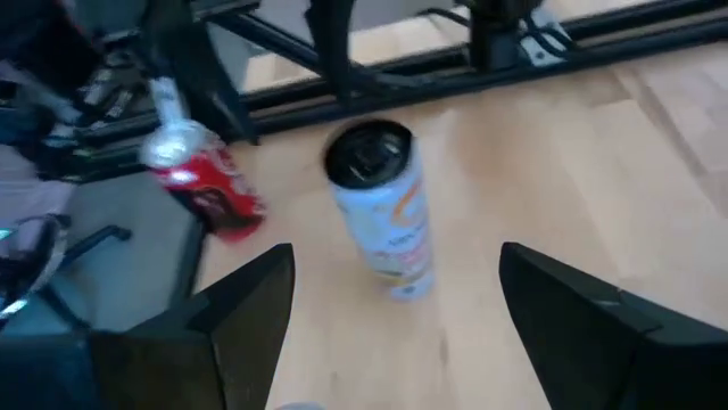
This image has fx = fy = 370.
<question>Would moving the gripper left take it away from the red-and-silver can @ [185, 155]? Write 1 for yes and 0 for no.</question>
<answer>0</answer>
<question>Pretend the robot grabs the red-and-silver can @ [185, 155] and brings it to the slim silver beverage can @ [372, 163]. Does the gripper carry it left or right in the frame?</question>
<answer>right</answer>
